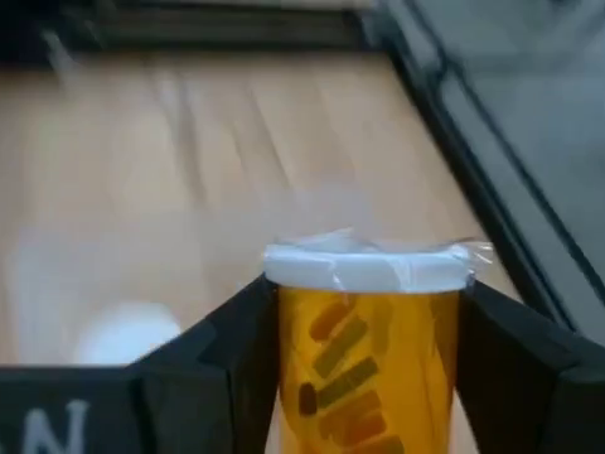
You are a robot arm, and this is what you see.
Report the depth difference of point (575, 105) with respect to point (199, 402). Measure in mm.
Answer:
about 1928 mm
Report the depth difference of point (251, 116) with respect to point (318, 428). Measure in mm.
Answer:
about 259 mm
Report the depth difference of point (54, 117) with respect to point (395, 279). Measure in mm.
Answer:
about 215 mm
How far back from the lens is point (396, 212) in mm?
Answer:
about 335 mm
